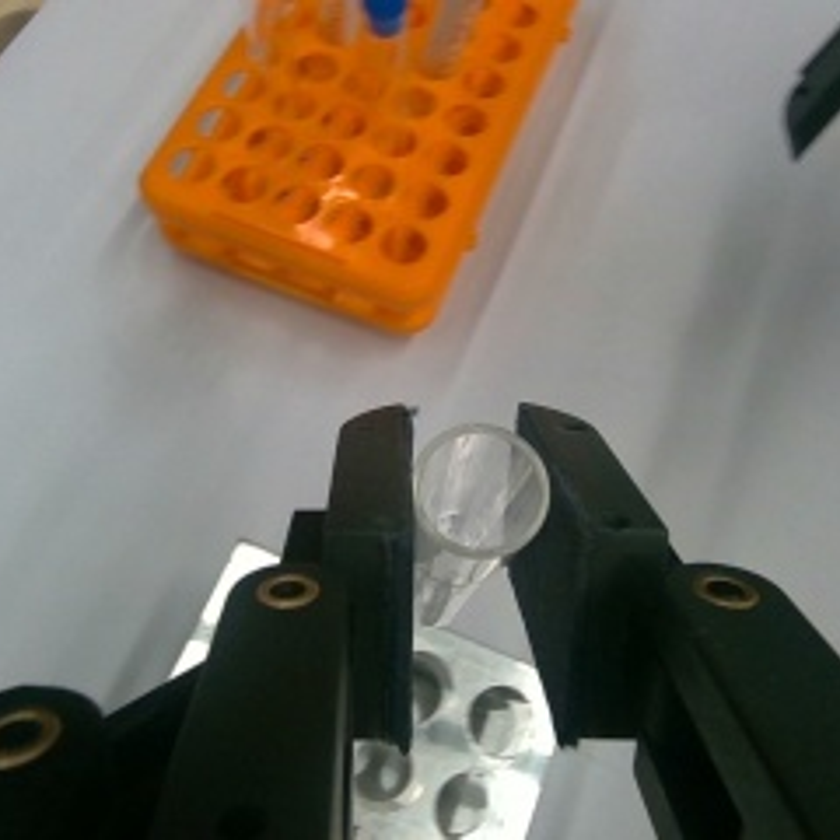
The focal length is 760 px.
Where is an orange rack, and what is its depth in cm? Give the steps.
Location: (316, 180)
Edge pixels: (223, 58), (495, 178)
Apparent size = √((495 − 223)² + (178 − 58)²) = 297 px
Physical size ≈ 12.5 cm
Distance = focal length × physical size / apparent size = 760 × 12.5 / 297 = 32.0 cm
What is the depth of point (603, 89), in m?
0.381
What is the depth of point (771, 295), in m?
0.342
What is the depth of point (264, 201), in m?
0.290
